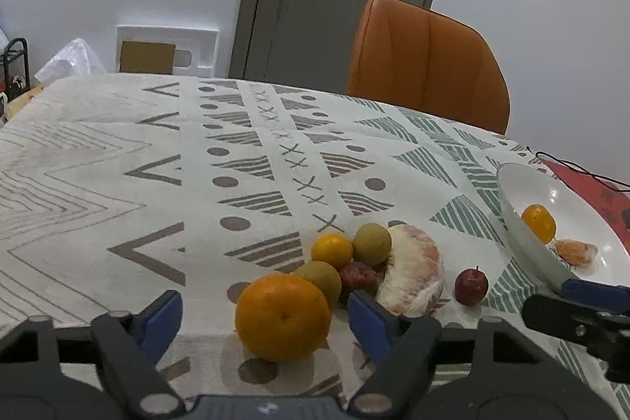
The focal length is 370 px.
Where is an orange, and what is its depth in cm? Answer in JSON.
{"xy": [283, 315], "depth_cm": 14.9}
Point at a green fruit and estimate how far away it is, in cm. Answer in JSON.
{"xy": [373, 239], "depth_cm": 21.9}
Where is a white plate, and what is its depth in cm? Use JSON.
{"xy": [523, 186], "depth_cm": 32.6}
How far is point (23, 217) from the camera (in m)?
0.195
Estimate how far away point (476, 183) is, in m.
0.348
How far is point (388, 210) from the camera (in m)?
0.276
